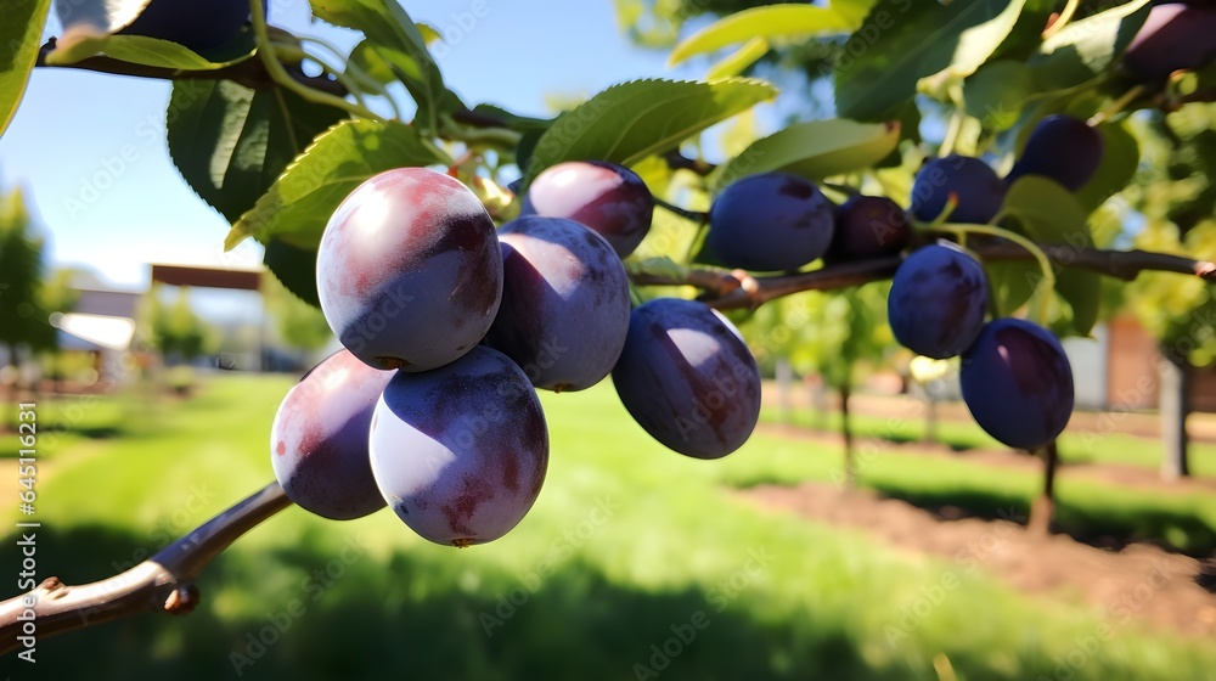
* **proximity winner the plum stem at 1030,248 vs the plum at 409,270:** the plum
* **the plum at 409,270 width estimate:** 4 cm
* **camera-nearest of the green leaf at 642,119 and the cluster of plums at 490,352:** the cluster of plums
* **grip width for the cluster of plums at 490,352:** 10 cm
